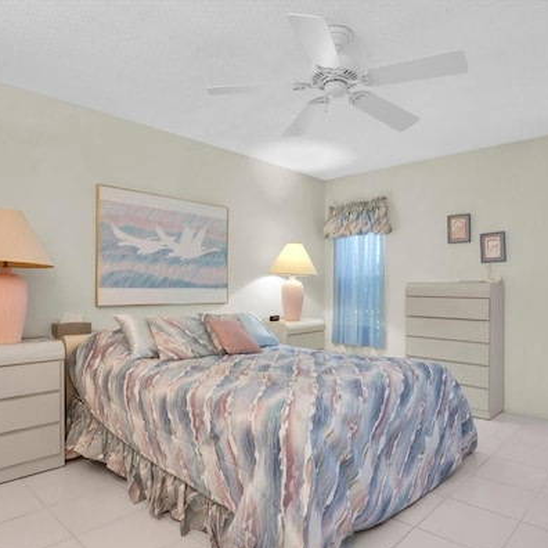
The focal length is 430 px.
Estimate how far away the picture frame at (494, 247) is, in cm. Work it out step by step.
Edge pixels: (493, 232), (493, 263)
Real size ≈ 29.6 cm
Size in pixels = 263 - 232 = 31 px
Depth = focal length · real size / size in pixels = 430 · 29.6 / 31 = 410.6 cm
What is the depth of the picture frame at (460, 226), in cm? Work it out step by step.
Edge pixels: (459, 213), (459, 243)
Real size ≈ 30.0 cm
Size in pixels = 243 - 213 = 30 px
Depth = focal length · real size / size in pixels = 430 · 30.0 / 30 = 430.0 cm
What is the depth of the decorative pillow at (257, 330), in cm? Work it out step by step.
Edge pixels: (243, 312), (272, 346)
Real size ≈ 35.8 cm
Size in pixels = √((272 - 243)² + (346 - 312)²) = 45 px
Depth = focal length · real size / size in pixels = 430 · 35.8 / 45 = 342.1 cm
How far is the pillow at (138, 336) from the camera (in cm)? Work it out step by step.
Edge pixels: (127, 314), (148, 358)
Real size ≈ 32.6 cm
Size in pixels = √((148 - 127)² + (358 - 314)²) = 49 px
Depth = focal length · real size / size in pixels = 430 · 32.6 / 49 = 286.1 cm
